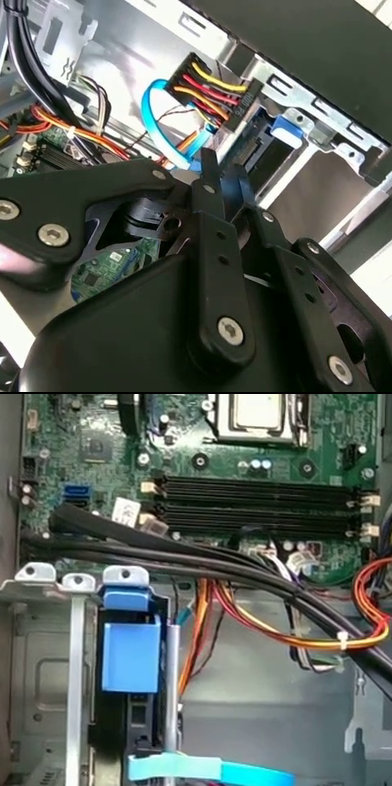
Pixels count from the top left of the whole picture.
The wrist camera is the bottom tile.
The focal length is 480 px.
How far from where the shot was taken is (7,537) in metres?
0.29

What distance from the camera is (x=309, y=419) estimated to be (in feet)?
1.12

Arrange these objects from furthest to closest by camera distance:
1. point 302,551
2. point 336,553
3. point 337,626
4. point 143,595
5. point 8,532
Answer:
1. point 336,553
2. point 302,551
3. point 8,532
4. point 337,626
5. point 143,595

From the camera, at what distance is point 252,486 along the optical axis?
1.081ft

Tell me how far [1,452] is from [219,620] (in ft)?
0.58

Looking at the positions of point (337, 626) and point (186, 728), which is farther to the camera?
point (186, 728)

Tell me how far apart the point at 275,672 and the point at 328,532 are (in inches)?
4.12

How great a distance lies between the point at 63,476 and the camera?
31.9cm

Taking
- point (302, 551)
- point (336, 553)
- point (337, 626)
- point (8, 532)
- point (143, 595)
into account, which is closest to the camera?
point (143, 595)

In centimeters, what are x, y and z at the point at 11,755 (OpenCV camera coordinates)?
(-12.5, 11.2, 30.8)

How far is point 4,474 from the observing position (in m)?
0.28

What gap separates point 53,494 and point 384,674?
9.12 inches

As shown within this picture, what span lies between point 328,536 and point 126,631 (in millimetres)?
201

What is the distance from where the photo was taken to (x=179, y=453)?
1.083 ft

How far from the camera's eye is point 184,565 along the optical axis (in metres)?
0.26

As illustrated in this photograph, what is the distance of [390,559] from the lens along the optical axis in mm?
305

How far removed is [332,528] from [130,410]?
0.16 meters

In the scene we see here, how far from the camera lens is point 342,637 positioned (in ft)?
0.81

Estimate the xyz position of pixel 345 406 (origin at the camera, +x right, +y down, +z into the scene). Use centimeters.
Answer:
(10.5, -12.8, 34.8)

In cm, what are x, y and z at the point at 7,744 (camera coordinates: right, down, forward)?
(-12.3, 10.1, 29.8)

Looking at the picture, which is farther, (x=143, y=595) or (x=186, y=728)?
(x=186, y=728)

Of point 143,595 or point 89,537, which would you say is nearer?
point 143,595
